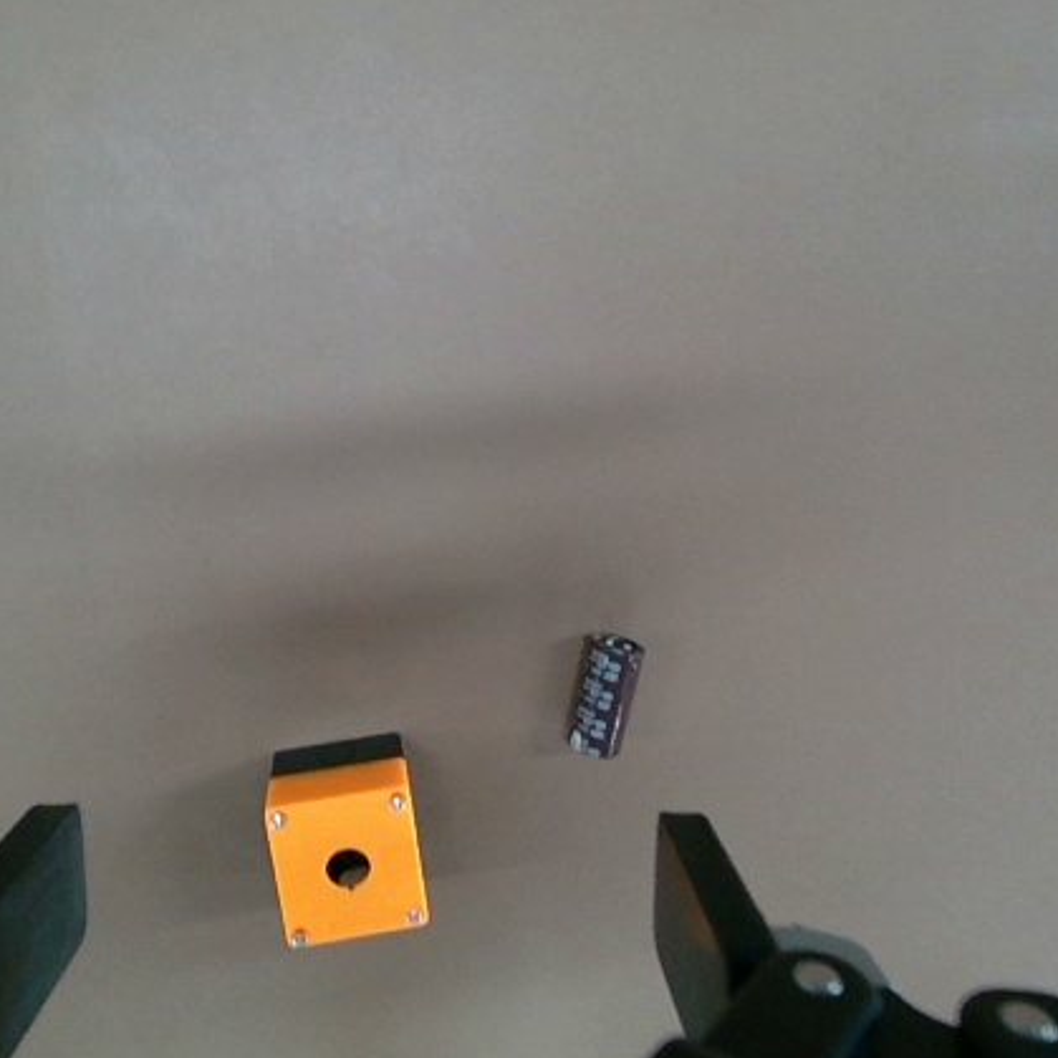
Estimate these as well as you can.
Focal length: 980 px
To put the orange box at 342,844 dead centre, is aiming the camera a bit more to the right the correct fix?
No
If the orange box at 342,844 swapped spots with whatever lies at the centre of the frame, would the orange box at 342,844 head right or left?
Right
